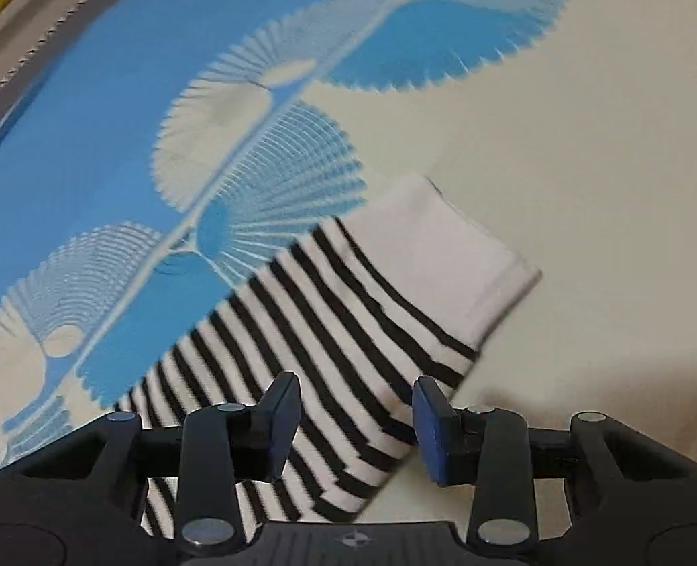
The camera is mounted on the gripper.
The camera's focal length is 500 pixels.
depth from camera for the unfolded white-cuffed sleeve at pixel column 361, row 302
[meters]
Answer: around 0.28 m
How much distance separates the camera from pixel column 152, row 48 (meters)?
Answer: around 0.58 m
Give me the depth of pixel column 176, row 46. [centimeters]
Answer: around 55 cm
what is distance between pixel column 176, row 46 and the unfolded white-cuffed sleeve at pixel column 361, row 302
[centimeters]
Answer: around 47 cm
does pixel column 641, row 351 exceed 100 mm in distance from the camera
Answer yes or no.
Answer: yes
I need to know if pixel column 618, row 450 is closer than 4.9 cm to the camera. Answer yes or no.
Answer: no
